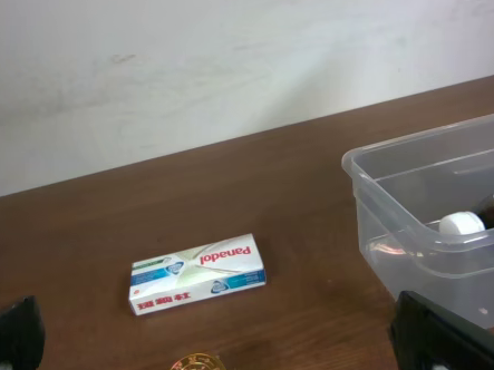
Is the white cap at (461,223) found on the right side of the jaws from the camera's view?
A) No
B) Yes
B
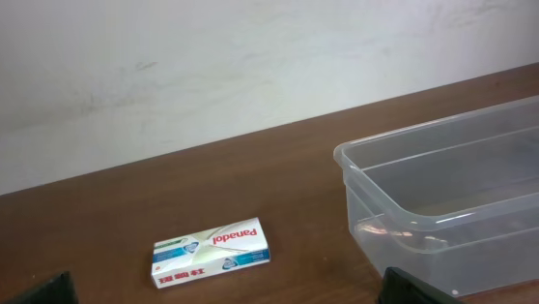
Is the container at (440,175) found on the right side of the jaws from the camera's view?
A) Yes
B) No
A
